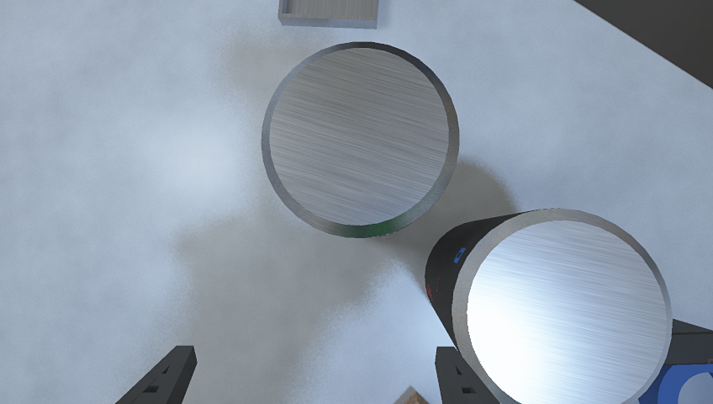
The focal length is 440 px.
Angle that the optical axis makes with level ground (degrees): 84
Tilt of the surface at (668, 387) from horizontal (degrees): 0
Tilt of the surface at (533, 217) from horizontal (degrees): 45
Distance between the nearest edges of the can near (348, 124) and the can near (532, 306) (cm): 2
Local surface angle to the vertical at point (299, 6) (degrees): 90
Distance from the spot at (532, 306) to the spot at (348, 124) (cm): 8
